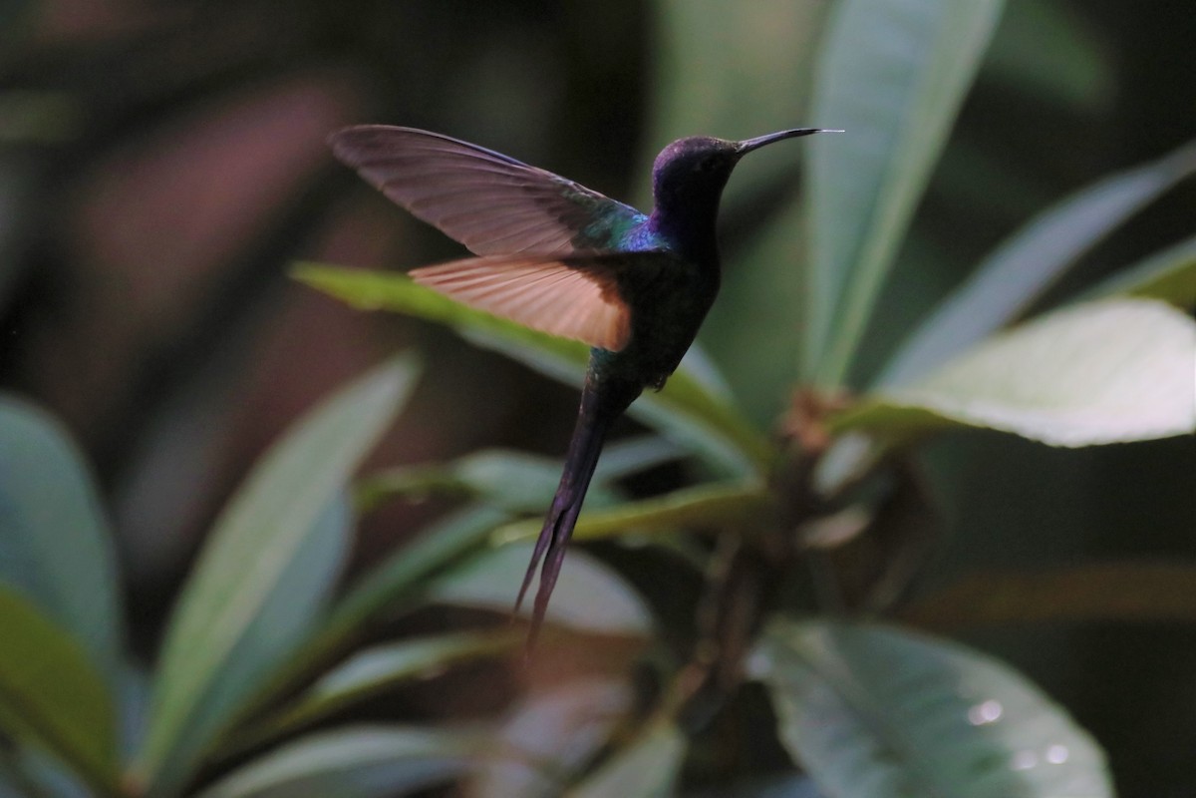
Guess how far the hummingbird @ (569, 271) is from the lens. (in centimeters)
About 38.3 centimeters.
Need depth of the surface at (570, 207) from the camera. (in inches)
About 18.6 inches.
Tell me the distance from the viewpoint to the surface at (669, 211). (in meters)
About 0.415 meters.
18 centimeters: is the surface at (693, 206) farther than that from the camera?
Yes.
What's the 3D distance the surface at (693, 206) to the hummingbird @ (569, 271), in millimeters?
About 42 millimeters.
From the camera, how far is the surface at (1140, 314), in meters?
About 0.553 meters.
